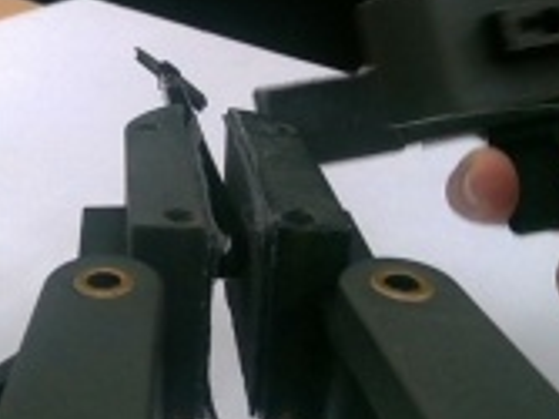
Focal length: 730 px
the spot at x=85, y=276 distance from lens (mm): 74
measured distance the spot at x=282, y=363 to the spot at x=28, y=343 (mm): 34
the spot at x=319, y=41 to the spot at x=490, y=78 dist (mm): 1040
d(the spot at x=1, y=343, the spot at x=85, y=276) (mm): 197
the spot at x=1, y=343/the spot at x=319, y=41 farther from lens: spot at x=319, y=41
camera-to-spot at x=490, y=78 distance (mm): 155
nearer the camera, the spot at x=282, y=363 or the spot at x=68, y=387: spot at x=68, y=387
